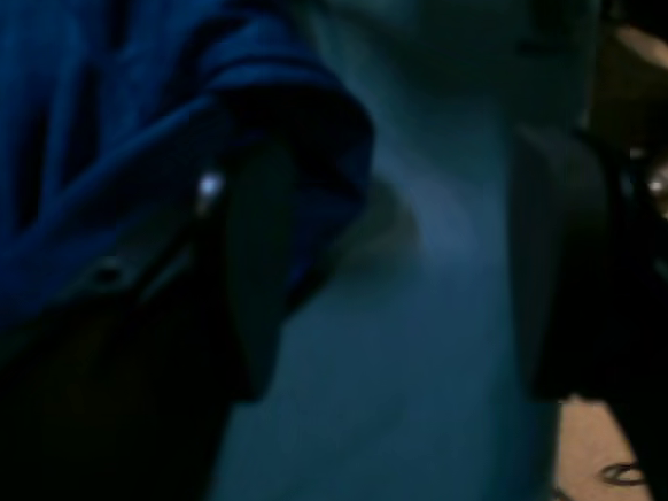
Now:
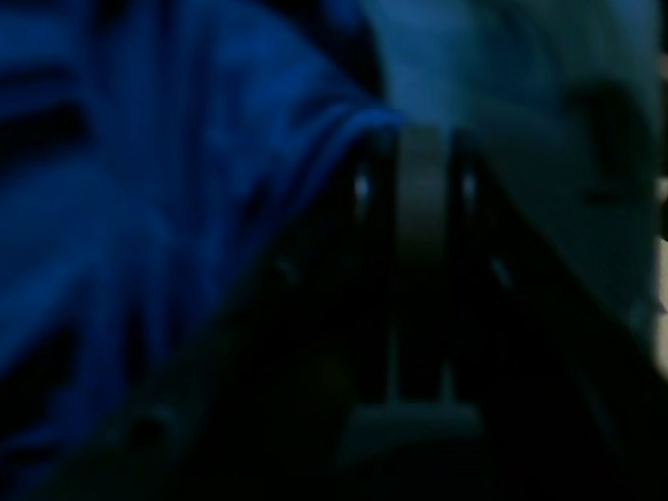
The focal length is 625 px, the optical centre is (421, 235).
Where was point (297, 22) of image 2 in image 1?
out of view
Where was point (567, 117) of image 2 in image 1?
out of view
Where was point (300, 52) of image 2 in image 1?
out of view
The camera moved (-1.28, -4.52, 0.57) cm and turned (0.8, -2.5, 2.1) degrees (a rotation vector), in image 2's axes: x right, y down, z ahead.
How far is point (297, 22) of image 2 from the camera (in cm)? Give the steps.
Same point in image 1: out of view, so can't triangulate
Estimated depth ≈ 19.9 cm
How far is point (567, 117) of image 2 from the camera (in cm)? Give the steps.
Same point in image 1: out of view, so can't triangulate
Estimated depth ≈ 19.6 cm
